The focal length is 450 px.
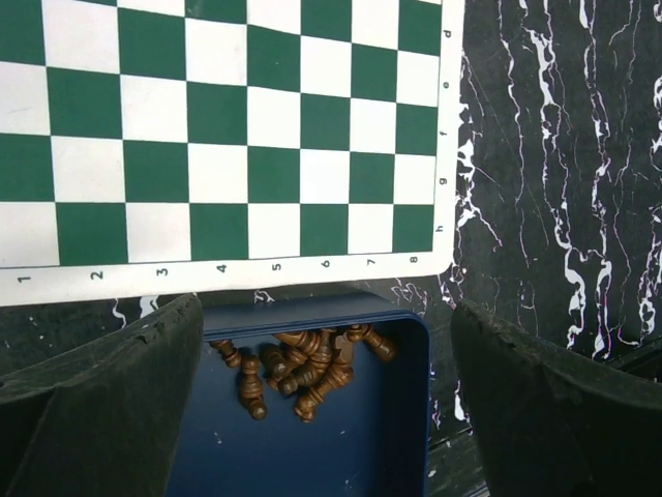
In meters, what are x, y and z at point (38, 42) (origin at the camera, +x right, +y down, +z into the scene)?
(-0.158, -0.111, 0.241)

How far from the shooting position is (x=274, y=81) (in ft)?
0.96

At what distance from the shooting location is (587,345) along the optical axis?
44.7 centimetres

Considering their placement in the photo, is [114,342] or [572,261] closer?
[114,342]

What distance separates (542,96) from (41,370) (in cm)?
41.1

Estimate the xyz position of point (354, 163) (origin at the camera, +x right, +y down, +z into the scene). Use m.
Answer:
(0.017, -0.061, 0.322)

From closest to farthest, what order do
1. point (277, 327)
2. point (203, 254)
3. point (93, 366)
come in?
point (93, 366), point (277, 327), point (203, 254)

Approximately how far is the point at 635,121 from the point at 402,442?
376 millimetres

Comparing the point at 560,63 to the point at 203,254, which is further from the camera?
the point at 560,63

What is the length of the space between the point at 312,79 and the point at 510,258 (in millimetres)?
228

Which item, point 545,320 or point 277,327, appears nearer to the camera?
point 277,327

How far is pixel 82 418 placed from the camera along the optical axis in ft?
0.25

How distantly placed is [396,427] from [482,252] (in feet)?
0.52

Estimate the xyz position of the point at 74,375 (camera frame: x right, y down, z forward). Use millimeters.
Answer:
(-47, 23, 81)

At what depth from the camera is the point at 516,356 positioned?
96 mm

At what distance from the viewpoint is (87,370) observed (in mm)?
83

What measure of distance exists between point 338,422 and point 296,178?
0.619 ft

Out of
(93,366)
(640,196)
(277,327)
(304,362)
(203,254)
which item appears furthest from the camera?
(640,196)

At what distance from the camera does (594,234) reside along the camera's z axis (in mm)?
429

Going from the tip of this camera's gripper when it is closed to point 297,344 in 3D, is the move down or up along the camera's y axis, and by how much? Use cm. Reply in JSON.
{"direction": "down", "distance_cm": 4.6}

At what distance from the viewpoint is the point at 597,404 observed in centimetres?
6.7

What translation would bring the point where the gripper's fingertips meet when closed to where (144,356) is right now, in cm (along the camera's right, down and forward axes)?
(-4.1, 0.6, -4.6)

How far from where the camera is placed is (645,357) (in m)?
0.48

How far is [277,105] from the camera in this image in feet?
0.97

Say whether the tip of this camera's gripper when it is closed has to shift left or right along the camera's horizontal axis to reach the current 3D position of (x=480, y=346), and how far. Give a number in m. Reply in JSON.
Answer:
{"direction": "right", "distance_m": 0.042}

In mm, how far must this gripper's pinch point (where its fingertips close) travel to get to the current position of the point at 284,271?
166
